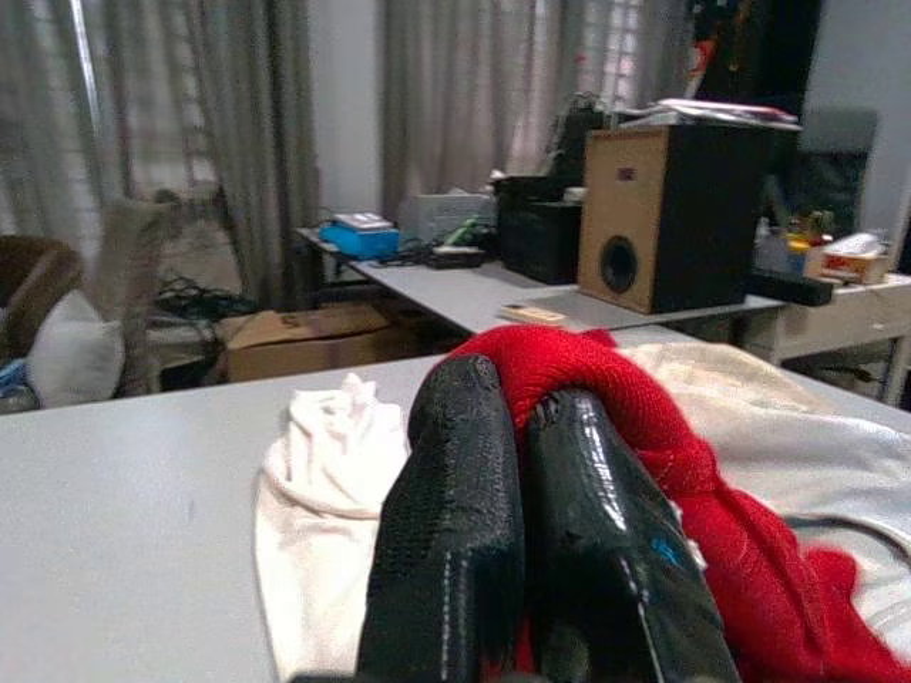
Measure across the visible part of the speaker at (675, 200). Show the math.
Actual size ≈ 30.8 cm
Endpoints: (668, 311), (681, 125)
Size in pixels = sqrt((681 - 668)^2 + (311 - 125)^2) = 186 px
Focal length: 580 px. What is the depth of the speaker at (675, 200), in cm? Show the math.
Depth = focal length * actual size / size in pixels = 580 * 30.8 / 186 = 96.0 cm
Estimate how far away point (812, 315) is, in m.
1.152
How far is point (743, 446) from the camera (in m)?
0.403
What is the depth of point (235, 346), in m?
1.223
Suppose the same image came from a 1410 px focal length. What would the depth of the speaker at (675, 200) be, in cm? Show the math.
Depth = focal length * actual size / size in pixels = 1410 * 30.8 / 186 = 233.5 cm
